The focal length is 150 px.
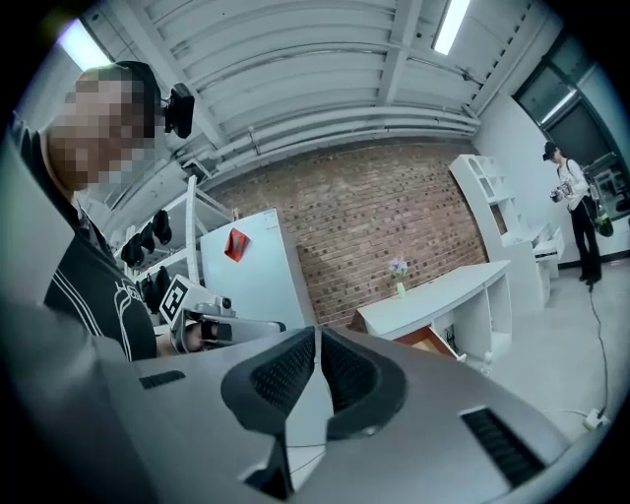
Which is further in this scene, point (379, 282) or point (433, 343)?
point (379, 282)

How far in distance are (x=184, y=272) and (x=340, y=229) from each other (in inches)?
56.87

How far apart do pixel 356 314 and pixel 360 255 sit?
0.56 meters

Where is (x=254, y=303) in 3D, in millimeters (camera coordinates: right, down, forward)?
(-342, 280, 739)

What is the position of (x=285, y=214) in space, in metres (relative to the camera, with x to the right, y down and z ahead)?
(-0.339, -0.398, 1.522)

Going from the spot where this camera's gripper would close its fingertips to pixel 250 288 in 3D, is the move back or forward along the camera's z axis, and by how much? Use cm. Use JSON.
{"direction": "forward", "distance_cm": 64.5}

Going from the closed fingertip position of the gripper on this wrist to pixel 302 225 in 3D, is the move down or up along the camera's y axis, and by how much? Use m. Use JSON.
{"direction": "up", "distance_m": 0.316}

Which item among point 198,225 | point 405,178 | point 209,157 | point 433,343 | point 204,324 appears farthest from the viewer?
point 405,178

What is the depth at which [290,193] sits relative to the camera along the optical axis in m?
1.57

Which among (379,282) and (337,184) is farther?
(337,184)

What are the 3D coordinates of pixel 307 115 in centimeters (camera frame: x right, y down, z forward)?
(-13.4, -174.3, 150.3)

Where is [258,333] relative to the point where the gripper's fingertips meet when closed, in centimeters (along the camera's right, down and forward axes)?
(-6.3, 4.3, 4.9)

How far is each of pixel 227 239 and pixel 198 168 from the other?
1.66m

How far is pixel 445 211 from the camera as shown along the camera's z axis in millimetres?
1461

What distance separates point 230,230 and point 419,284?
170.6 cm

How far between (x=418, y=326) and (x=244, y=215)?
1.85m

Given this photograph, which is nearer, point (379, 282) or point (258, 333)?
point (258, 333)

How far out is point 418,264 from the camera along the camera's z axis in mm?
1363

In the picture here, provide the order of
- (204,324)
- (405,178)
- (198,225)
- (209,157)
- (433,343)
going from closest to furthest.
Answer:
1. (204,324)
2. (433,343)
3. (198,225)
4. (209,157)
5. (405,178)

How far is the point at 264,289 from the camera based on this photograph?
2.459 ft

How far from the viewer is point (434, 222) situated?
1439 mm

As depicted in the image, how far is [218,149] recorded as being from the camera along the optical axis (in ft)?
4.35

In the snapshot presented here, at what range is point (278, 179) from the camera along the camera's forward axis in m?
1.61

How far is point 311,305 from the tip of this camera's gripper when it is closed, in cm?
121.2

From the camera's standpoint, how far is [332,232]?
1.46 metres

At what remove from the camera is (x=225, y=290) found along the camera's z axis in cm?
75.5

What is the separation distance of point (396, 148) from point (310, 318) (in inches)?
90.51
